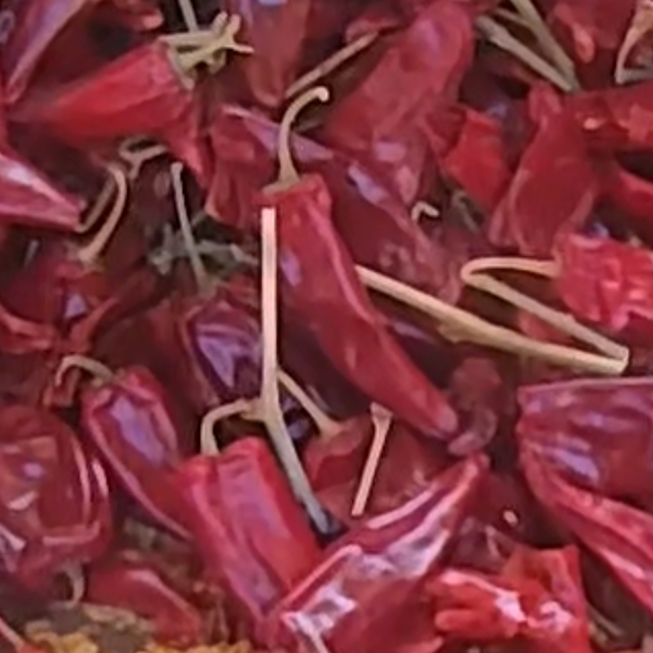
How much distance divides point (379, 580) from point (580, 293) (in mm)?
108

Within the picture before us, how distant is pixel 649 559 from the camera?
405 millimetres

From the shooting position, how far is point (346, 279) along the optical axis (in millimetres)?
425

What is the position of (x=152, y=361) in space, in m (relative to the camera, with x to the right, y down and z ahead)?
(-0.059, 0.012, 0.483)

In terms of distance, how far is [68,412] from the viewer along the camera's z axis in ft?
1.506

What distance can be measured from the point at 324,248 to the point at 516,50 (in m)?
0.127

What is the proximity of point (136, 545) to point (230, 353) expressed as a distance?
69 millimetres

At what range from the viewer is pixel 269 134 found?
44.1 centimetres

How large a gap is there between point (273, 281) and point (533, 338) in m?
0.082

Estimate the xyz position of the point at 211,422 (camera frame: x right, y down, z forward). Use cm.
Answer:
(-3.6, 3.0, 44.4)

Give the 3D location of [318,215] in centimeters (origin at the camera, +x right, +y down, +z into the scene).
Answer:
(-0.2, -3.3, 42.3)

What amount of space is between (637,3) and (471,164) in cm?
10.3

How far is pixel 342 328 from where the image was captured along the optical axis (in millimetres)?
436

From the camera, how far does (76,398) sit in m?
0.457

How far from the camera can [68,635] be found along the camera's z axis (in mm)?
442

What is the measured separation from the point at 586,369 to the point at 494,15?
0.501 feet

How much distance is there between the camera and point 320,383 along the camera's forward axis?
1.508ft

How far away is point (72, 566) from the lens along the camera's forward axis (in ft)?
1.420

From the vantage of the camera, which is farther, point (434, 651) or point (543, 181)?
point (543, 181)
